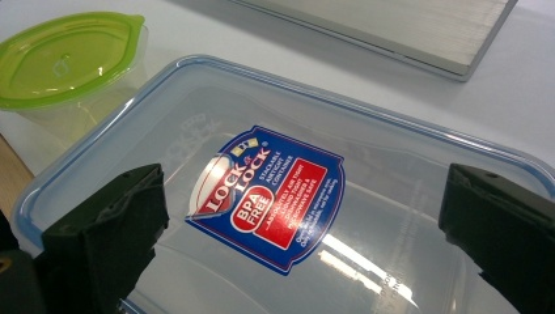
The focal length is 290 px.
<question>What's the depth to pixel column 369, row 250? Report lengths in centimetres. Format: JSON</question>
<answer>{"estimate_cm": 16.5}</answer>
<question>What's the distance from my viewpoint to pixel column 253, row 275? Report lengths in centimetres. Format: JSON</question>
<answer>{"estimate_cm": 16.1}</answer>
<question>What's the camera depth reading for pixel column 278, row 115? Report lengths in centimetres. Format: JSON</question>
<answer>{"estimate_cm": 23.1}</answer>
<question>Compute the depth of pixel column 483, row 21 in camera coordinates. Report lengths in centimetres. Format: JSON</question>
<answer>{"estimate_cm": 26.4}</answer>
